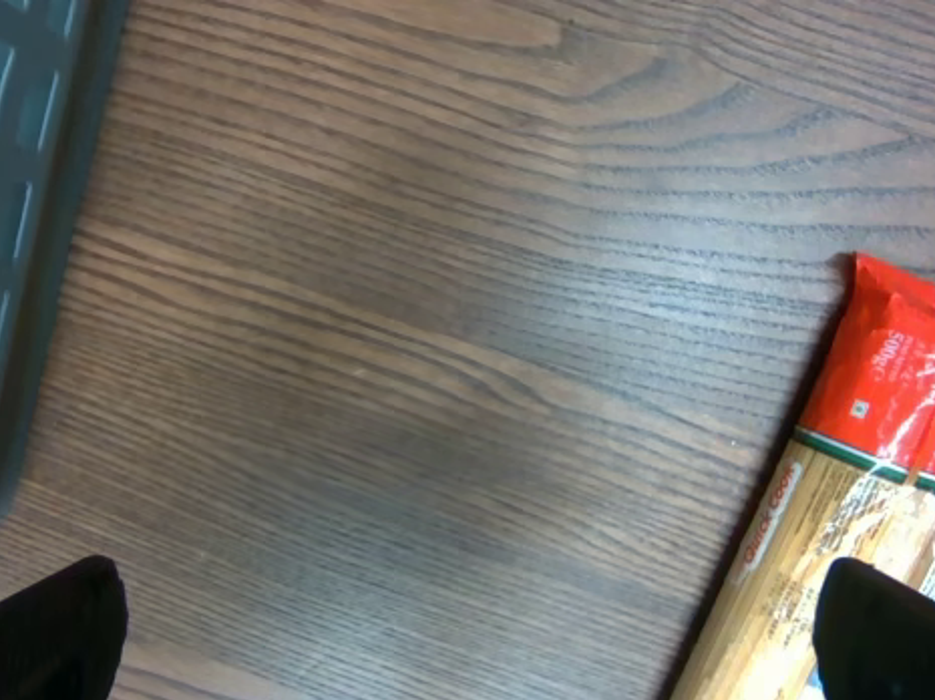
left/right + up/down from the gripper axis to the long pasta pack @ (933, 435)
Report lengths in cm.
15.9 centimeters right and 4.5 centimeters down
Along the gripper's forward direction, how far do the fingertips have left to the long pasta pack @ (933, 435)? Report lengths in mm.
114 millimeters
